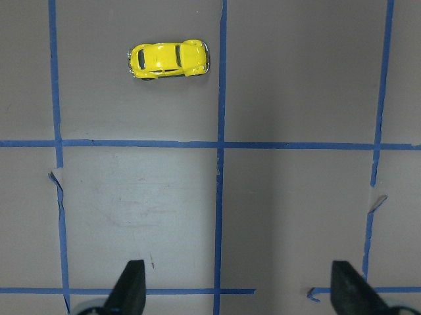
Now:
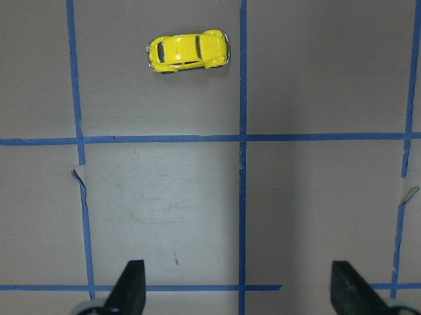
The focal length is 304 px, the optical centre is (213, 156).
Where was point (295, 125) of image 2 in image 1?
[271, 133]
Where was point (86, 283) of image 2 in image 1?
[61, 286]
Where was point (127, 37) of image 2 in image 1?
[109, 42]
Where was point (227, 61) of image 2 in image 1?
[206, 70]
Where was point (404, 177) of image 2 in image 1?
[373, 186]
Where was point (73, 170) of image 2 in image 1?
[50, 172]
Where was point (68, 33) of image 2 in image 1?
[49, 37]
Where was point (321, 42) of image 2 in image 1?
[297, 55]
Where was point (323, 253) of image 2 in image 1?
[296, 258]
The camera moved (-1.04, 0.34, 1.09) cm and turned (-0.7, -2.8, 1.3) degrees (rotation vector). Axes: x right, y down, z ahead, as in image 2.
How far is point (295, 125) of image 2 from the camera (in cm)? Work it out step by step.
Match in image 1: (271, 133)
Lens distortion: small
Without the rotation = (271, 133) rotated by (0.7, 2.8, -1.3) degrees = (286, 128)
Shift in x = 286 - 295 = -9 px, too small to triangulate
Depth ≈ 44.5 cm
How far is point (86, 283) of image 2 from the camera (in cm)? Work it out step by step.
Match in image 1: (61, 286)
Lens distortion: small
Without the rotation = (61, 286) rotated by (0.7, 2.8, -1.3) degrees = (83, 282)
Shift in x = 83 - 86 = -3 px, too small to triangulate
Depth ≈ 48.7 cm
